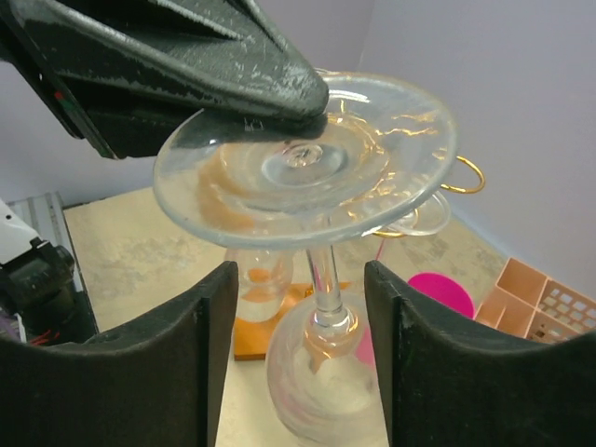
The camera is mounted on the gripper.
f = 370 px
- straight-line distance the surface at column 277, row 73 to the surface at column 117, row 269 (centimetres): 61.5
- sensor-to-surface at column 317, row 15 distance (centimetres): 78.3
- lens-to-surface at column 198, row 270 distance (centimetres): 62.8
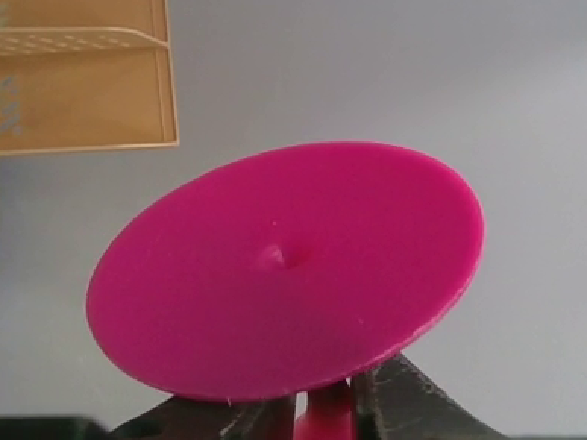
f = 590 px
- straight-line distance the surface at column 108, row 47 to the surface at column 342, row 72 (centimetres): 32.0
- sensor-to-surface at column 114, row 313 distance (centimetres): 10.6
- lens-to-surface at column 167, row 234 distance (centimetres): 12.0
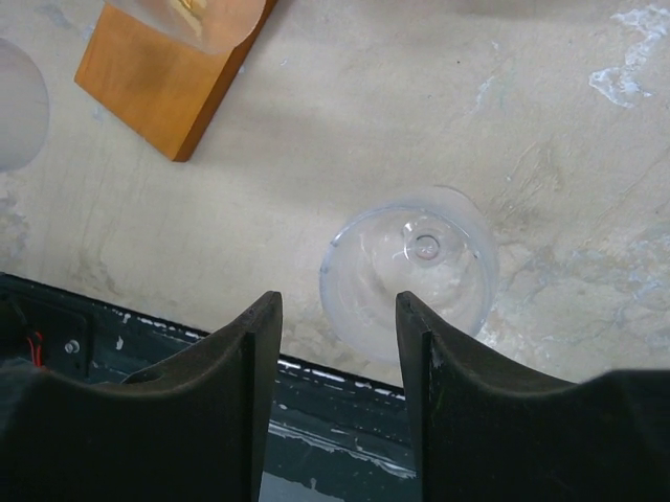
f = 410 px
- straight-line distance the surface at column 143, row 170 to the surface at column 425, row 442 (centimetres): 35.9
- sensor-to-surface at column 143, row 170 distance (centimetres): 37.0
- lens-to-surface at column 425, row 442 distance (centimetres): 9.8
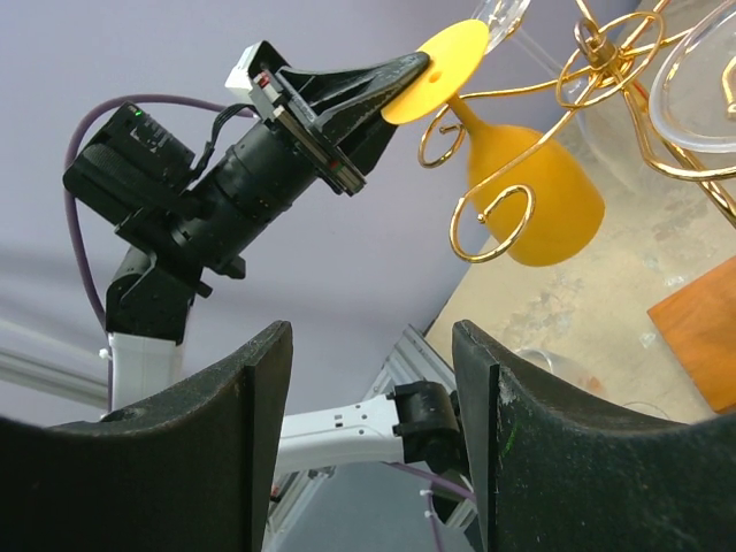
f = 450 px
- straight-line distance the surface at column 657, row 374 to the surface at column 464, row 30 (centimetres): 38.6
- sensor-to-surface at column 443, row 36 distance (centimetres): 27.6
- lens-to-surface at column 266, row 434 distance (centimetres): 11.2
